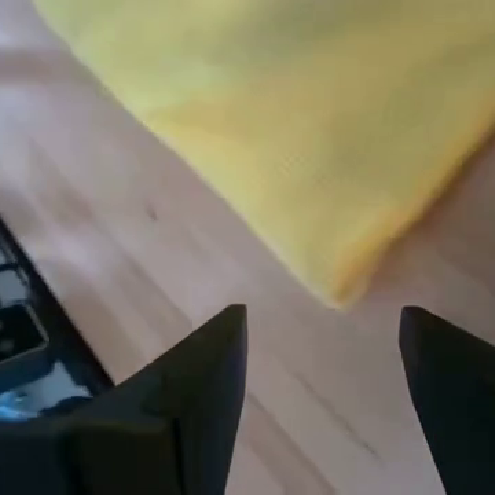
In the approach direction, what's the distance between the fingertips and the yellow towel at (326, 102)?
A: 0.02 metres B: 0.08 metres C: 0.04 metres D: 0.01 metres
C: 0.04 metres
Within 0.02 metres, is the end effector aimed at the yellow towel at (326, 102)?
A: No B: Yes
A: No
